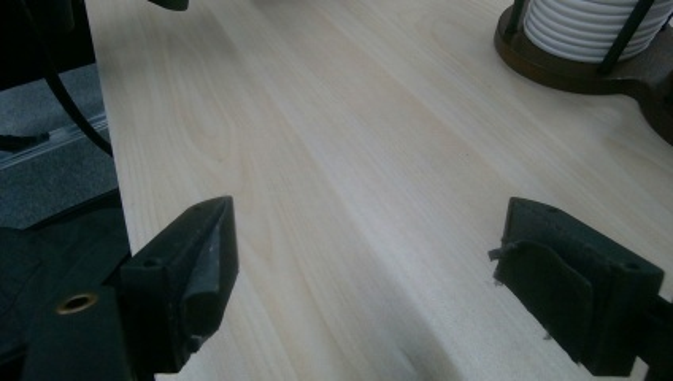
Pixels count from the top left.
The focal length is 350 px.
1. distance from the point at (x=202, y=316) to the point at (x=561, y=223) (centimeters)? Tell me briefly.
Best guess: 8.2 cm.
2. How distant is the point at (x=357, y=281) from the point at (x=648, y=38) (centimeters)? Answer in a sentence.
It comes to 22.5 cm.
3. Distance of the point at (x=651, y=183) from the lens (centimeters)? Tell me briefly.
17.4 cm, roughly.
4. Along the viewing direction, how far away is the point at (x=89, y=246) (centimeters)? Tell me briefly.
About 30.3 cm.
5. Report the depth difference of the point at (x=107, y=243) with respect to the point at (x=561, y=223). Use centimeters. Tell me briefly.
22.6 cm behind.
